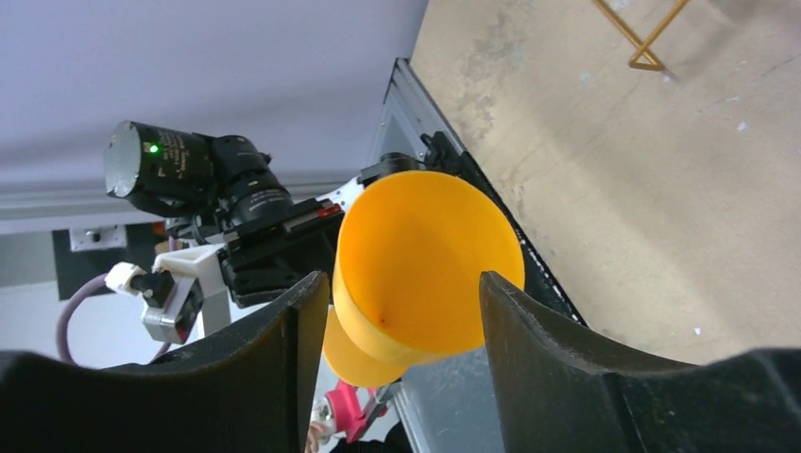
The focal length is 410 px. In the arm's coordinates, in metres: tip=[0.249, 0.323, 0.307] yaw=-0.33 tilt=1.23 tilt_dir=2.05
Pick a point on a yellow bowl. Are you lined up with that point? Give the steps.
Yellow bowl: pixel (425, 255)
Going straight down, the gripper lands at: (791, 220)
Error right in the picture: about -0.026 m
Error up in the picture: about -0.001 m
Picture right, in the arm's axes = (cos(yaw), sin(yaw)) = (cos(-0.33), sin(-0.33)) = (0.946, -0.324)
Picture up, in the arm's axes = (-sin(yaw), cos(yaw)) = (0.324, 0.946)
Move = error right * picture right + error up * picture up = -0.026 * (0.946, -0.324) + (-0.001) * (0.324, 0.946) = (-0.025, 0.007) m
New position = tip + move = (0.249, 0.323) + (-0.025, 0.007) = (0.224, 0.330) m
Length of the move = sqrt((-0.025)^2 + 0.007^2) = 0.026 m
Lined up (within 0.02 m)? 0.026 >= 0.02, so no
